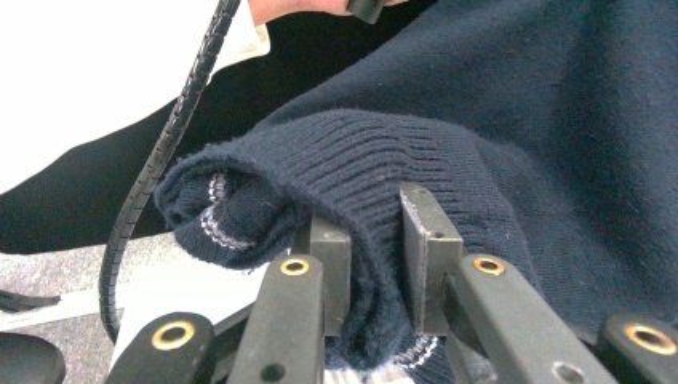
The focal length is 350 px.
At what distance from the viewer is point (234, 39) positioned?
254 mm

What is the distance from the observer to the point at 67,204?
950mm

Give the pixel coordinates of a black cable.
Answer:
(171, 135)

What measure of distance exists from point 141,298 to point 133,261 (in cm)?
104.4

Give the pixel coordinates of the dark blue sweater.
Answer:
(514, 120)

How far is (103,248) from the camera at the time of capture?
1251mm

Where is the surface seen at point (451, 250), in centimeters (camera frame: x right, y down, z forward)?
(2.6, 1.3, 7.9)

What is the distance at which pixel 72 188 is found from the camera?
91.6 centimetres

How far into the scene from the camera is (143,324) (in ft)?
0.936

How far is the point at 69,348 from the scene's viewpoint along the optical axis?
94.7 cm

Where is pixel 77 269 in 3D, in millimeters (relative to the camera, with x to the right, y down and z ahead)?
(-885, 266, 1170)

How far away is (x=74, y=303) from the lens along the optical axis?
105.4 cm

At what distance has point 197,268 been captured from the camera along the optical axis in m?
0.334

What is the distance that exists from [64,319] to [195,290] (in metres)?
1.013

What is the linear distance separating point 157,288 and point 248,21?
241mm

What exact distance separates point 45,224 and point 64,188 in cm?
16.9
